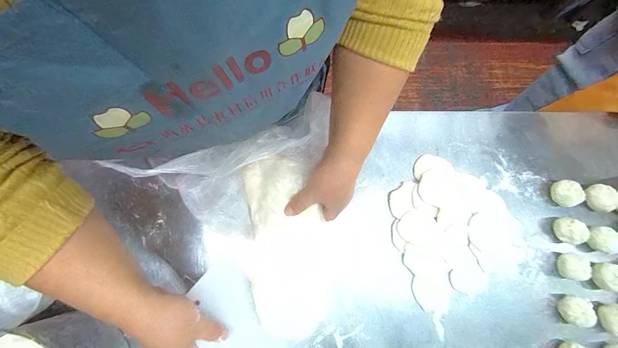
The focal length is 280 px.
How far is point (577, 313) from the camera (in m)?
0.384
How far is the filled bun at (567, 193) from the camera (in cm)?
43.0
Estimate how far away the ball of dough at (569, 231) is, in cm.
41.9
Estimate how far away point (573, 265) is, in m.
0.394
